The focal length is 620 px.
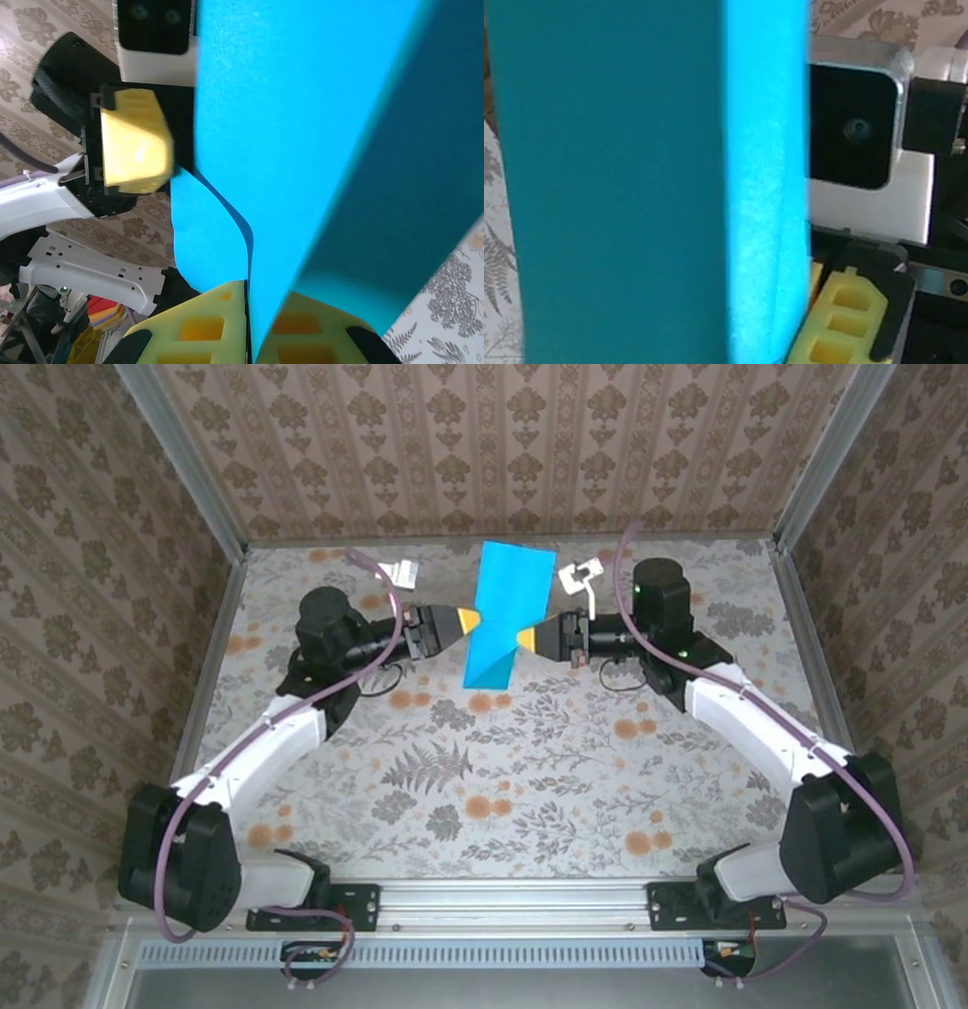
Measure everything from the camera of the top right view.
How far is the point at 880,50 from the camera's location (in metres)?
0.187

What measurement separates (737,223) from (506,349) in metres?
0.499

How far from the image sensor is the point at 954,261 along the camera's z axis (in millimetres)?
207

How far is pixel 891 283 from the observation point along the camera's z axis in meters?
0.182

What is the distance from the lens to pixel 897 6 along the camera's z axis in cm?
69.4

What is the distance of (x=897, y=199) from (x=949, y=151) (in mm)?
25

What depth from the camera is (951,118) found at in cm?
18.7

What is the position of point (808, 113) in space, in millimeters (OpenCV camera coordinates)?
(25, -20, 188)

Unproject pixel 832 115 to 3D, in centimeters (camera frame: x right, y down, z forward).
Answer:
(3.3, -2.0, 19.0)

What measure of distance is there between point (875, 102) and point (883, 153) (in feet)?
0.055

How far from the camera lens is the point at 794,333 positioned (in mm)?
166

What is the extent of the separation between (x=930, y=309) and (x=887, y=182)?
4.9 cm

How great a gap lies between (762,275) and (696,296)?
0.012 metres

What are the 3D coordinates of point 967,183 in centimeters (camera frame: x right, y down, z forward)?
(10.3, 0.1, 26.0)

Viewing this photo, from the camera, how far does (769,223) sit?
100 mm

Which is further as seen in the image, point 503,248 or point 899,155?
point 503,248

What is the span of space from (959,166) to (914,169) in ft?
0.228

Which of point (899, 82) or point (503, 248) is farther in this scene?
point (503, 248)

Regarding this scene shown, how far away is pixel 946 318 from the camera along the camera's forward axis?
20.6cm

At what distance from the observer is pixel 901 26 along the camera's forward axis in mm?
694
